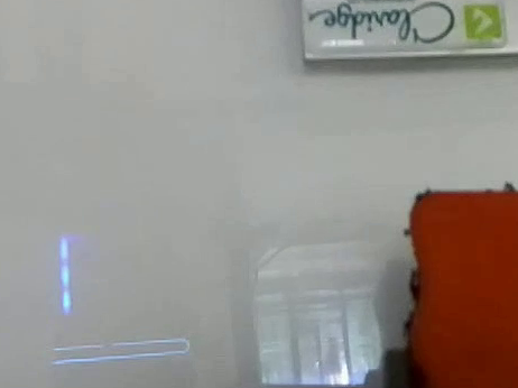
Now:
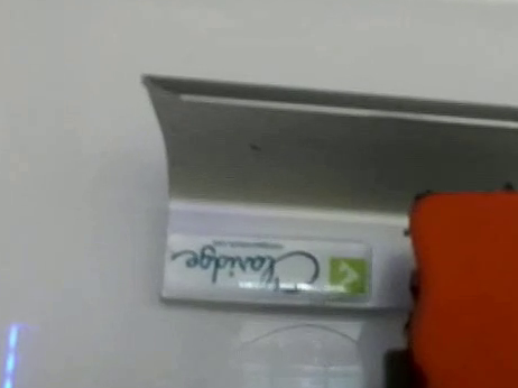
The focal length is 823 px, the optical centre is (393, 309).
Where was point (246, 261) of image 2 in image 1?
[382, 16]
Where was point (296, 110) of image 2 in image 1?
out of view
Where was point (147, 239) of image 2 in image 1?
[278, 10]
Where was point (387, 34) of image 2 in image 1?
out of view
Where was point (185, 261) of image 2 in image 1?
[323, 21]
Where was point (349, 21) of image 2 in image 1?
out of view
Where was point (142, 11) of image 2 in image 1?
out of view
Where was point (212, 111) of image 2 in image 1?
out of view
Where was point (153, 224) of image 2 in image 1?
out of view
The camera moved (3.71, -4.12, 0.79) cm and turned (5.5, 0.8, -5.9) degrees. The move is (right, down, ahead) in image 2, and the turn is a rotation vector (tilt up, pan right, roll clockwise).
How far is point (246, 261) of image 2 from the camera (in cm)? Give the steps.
Same point in image 1: (382, 16)
Lens distortion: small
Without the rotation = (382, 16) rotated by (-5.5, -0.8, 5.9) degrees = (396, 102)
Disparity in y = 102 - 261 = -159 px
Pixels from centre = 102 - 309 = -207 px
Depth = (focal length * move down - pixels from centre * move ahead) / disparity = (823 * (-4.12) - (-207) * 0.79) / (-159) = (-3390.76 - (-163.53)) / (-159) = -3227.23 / (-159) = 20.3 cm
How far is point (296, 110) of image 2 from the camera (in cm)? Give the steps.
Same point in image 1: out of view, so can't triangulate
Depth ≈ 15.5 cm
